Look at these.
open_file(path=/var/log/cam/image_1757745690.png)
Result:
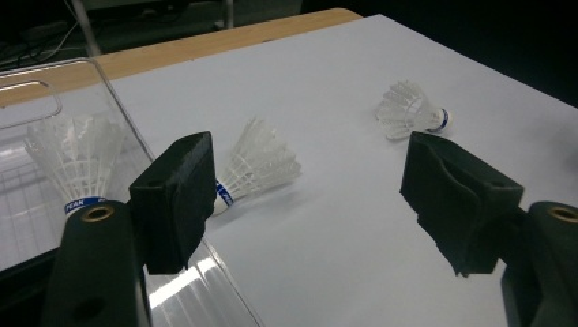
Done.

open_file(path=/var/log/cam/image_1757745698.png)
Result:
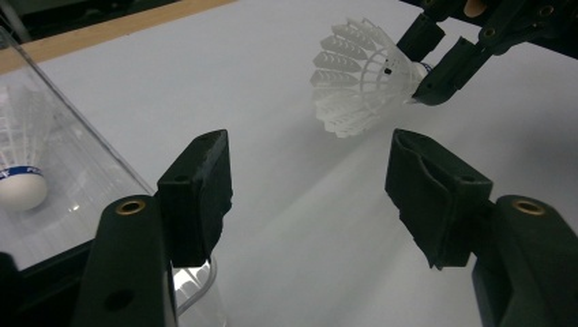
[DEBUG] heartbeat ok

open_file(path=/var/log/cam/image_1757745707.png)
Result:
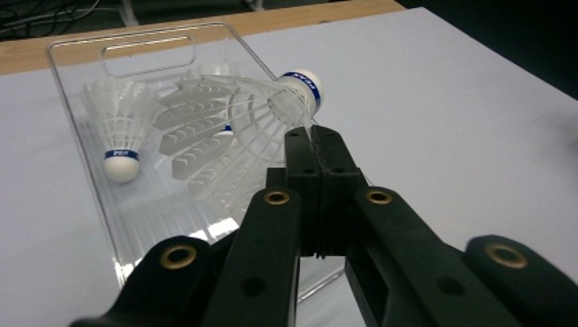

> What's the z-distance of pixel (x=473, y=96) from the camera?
It's 17.9in away.
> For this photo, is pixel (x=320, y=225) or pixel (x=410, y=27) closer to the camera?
It's pixel (x=320, y=225).
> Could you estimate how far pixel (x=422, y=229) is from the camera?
2.6in, roughly.
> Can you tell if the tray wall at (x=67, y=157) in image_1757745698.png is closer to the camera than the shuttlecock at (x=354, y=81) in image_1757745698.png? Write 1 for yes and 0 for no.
0
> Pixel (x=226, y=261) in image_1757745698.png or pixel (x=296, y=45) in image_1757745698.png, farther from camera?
Pixel (x=296, y=45) in image_1757745698.png.
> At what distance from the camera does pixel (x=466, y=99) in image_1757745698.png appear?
It's 13.0in away.
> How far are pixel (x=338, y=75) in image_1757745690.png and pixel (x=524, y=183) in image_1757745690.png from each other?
My estimate is 9.9in.
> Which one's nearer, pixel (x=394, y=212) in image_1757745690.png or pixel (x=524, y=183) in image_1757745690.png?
Pixel (x=394, y=212) in image_1757745690.png is the nearer one.
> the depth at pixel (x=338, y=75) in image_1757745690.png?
Approximately 16.2in.
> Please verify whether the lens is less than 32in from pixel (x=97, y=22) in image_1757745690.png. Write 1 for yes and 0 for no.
0
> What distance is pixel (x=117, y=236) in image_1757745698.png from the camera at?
I'd estimate 2.5in.
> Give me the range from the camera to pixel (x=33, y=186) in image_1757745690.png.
Its depth is about 9.2in.
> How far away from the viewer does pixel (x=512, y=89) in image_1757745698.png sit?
Looks like 13.7in.
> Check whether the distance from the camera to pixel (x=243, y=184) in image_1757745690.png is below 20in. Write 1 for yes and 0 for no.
1
